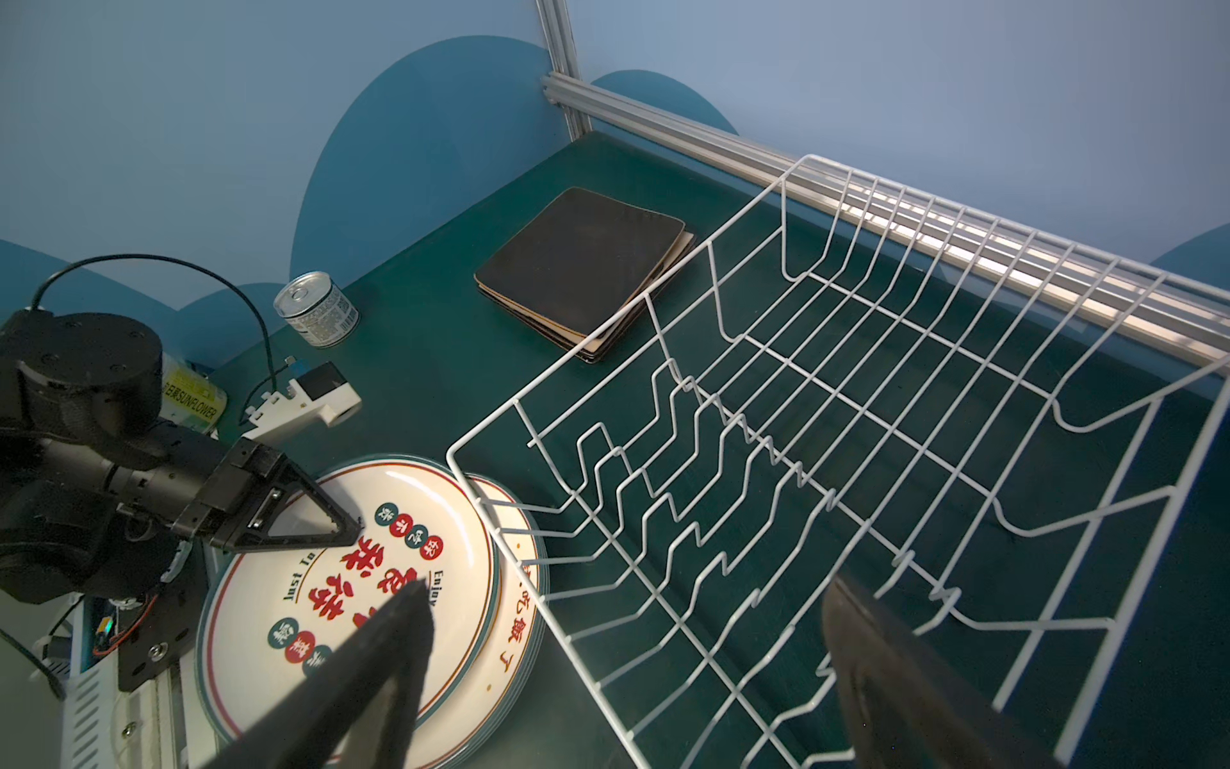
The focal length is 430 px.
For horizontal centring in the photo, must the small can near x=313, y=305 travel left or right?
right
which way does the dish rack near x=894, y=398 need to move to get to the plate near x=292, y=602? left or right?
left
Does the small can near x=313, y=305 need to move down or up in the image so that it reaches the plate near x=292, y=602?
down
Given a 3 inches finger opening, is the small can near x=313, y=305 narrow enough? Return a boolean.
False
